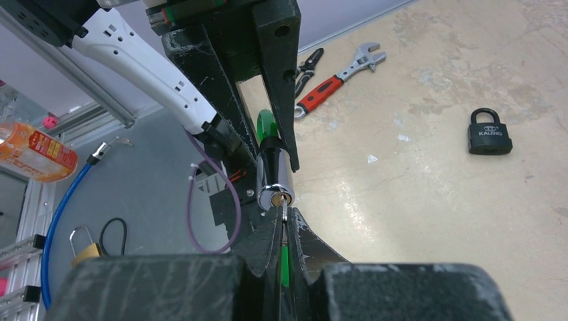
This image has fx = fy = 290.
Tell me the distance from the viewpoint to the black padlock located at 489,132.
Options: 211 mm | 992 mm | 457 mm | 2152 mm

457 mm

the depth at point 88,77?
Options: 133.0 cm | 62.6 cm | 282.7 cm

62.6 cm

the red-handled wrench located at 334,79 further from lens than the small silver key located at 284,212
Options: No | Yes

Yes

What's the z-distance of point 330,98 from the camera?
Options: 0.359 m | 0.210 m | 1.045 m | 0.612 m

0.612 m

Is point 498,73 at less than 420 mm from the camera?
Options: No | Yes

No

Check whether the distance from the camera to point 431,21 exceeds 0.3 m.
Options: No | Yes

Yes

